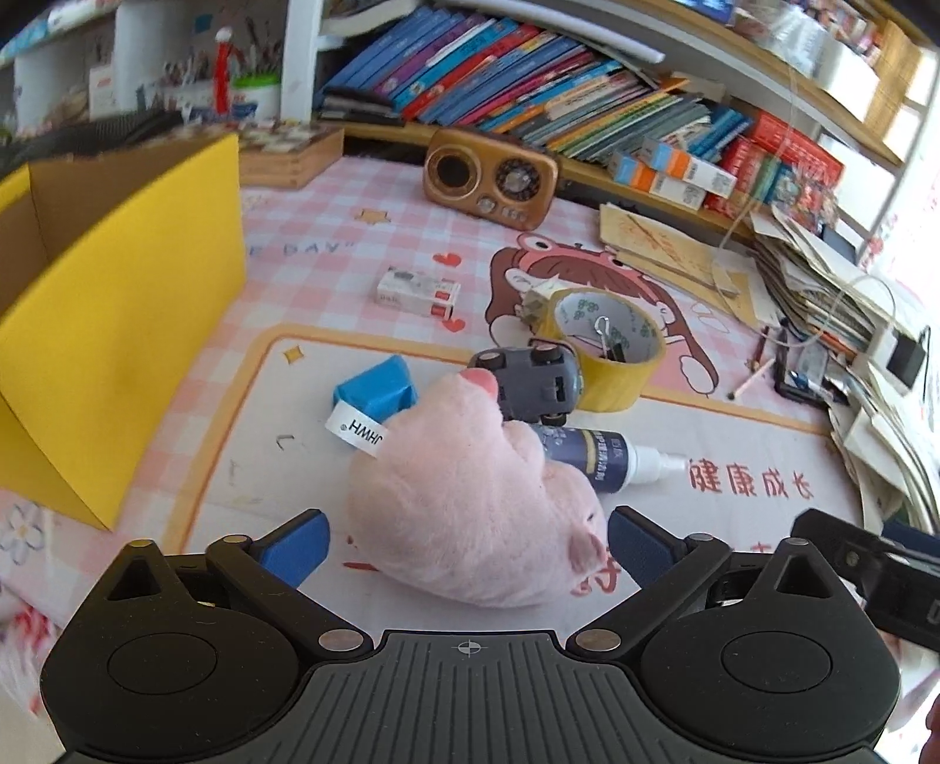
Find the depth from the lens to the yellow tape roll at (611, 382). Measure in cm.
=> 25.5
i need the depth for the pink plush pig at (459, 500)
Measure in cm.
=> 13.5
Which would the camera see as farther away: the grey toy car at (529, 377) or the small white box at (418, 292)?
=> small white box
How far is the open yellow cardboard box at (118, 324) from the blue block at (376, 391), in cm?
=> 13.4
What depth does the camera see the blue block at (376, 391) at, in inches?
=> 8.5
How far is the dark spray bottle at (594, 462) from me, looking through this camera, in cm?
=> 20.8
